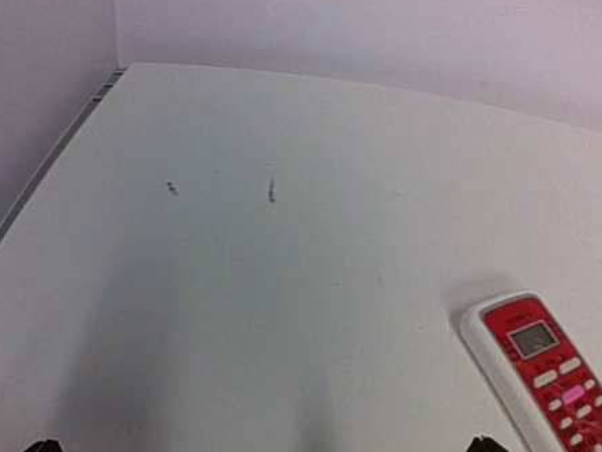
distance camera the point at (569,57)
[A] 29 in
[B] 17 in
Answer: [B] 17 in
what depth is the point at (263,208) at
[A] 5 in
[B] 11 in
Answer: [B] 11 in
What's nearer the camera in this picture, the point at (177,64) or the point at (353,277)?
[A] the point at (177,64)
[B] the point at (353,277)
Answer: [B] the point at (353,277)
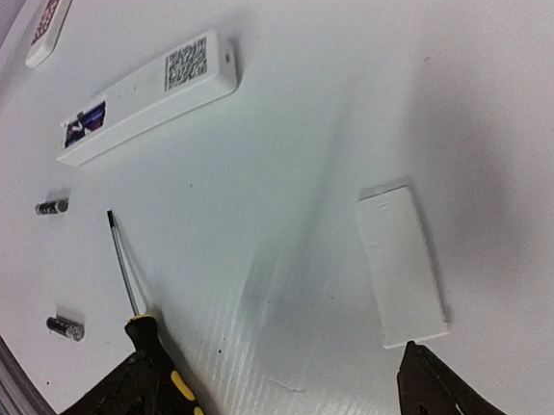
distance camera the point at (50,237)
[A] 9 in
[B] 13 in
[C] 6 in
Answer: [A] 9 in
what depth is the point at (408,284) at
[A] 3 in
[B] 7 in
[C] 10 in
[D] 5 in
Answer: [D] 5 in
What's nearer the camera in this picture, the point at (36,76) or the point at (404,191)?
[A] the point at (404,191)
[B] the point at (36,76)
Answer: [A] the point at (404,191)
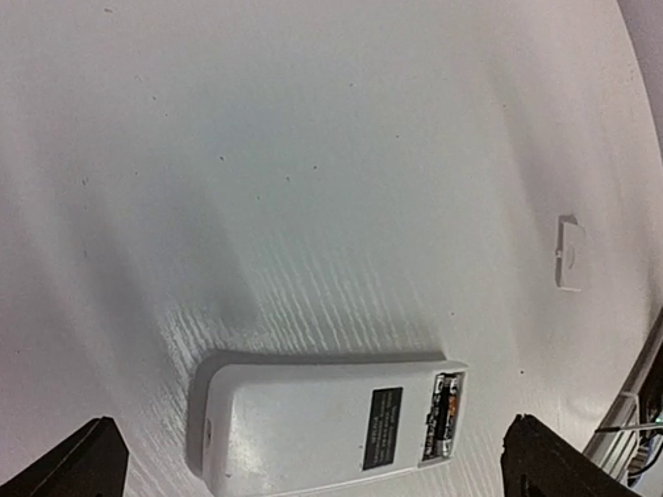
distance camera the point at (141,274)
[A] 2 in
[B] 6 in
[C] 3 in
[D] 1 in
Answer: [B] 6 in
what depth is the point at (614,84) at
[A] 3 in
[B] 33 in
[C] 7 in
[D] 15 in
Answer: [D] 15 in
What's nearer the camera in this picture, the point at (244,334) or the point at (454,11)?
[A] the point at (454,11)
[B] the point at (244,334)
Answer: [B] the point at (244,334)
